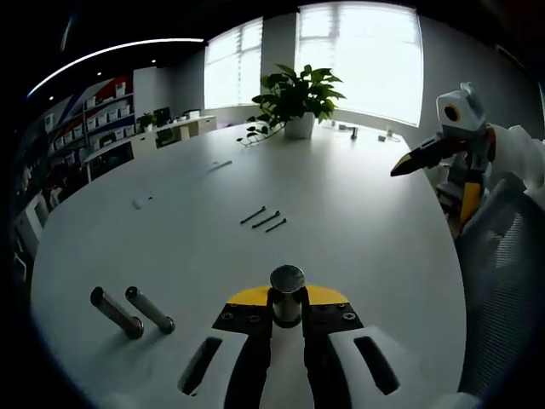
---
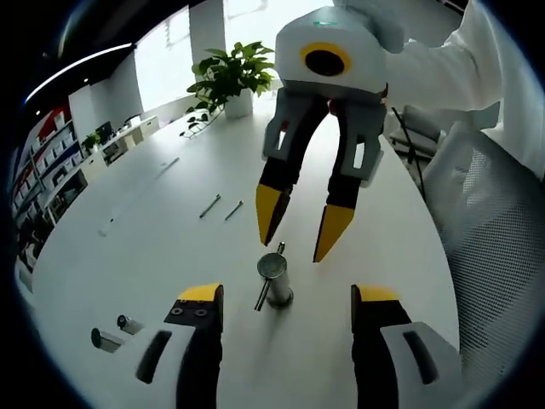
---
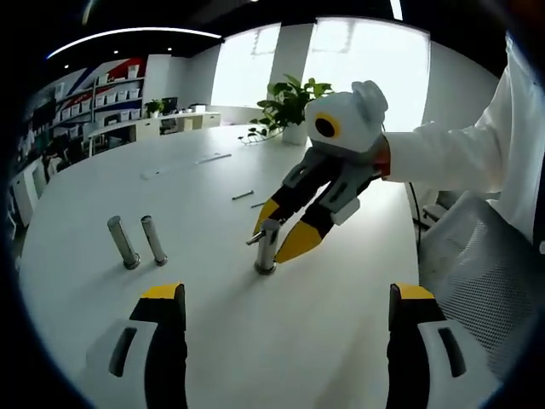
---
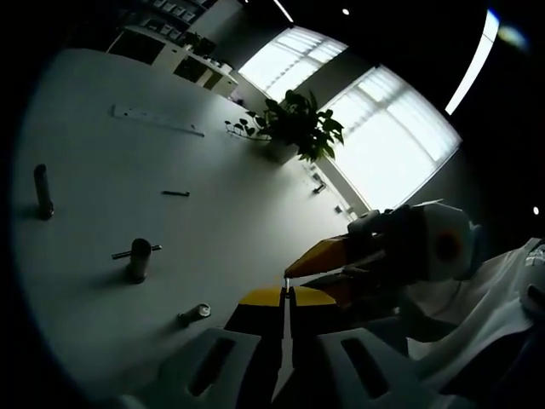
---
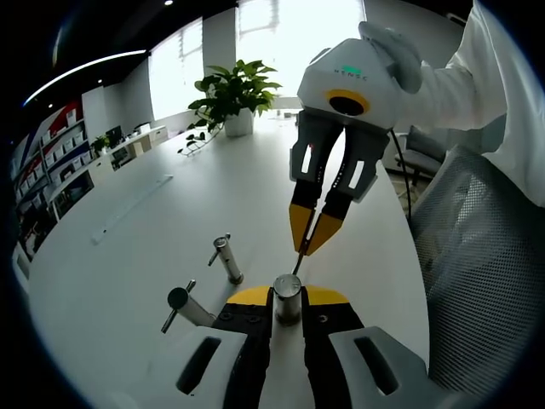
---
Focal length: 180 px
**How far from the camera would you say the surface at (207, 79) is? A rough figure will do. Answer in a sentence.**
The camera sees the surface at (207, 79) at a depth of 560mm.

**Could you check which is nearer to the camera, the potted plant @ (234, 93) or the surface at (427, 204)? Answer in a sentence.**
Of the potted plant @ (234, 93) and the surface at (427, 204), the lower depth value goes to the surface at (427, 204).

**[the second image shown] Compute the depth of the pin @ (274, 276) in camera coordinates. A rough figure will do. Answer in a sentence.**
Seen from the camera, the pin @ (274, 276) lies at a depth of 107mm.

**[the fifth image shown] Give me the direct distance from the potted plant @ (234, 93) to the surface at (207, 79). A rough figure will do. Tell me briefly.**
Straight-line distance, the potted plant @ (234, 93) to the surface at (207, 79): 143mm.

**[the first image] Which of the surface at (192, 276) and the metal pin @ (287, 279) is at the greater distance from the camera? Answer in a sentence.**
Comparing the surface at (192, 276) with the metal pin @ (287, 279), the object at greater depth is the surface at (192, 276).

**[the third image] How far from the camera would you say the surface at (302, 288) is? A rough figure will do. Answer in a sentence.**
The image puts the surface at (302, 288) at a depth of 187mm.

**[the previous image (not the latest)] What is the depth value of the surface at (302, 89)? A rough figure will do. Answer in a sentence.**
Looking through the camera, the surface at (302, 89) is about 2445mm away.

